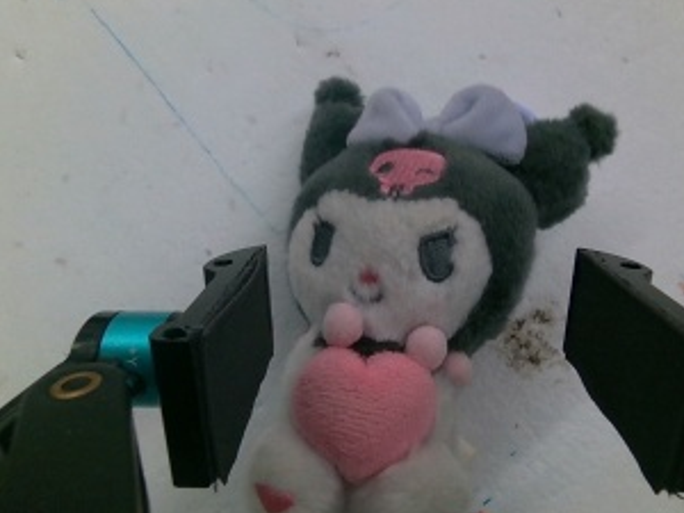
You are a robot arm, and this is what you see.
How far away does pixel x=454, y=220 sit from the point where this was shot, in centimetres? ~10.7cm
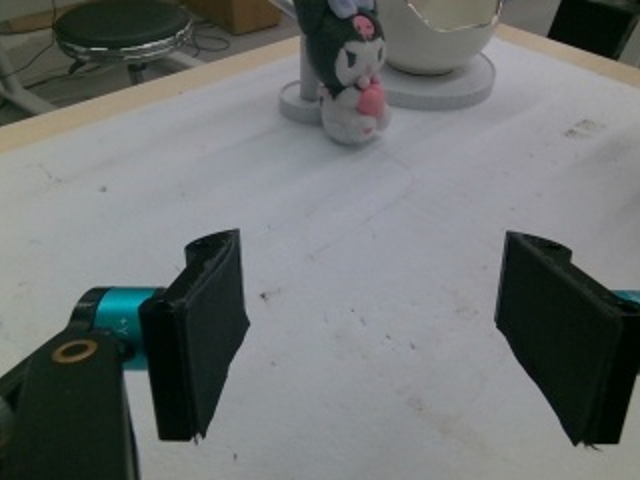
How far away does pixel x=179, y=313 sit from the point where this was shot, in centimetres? ~7.2cm
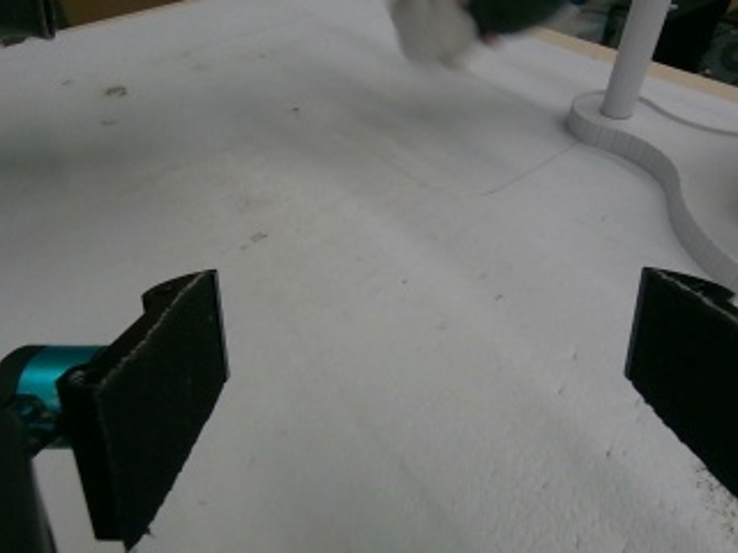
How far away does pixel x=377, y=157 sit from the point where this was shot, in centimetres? ~32.0cm
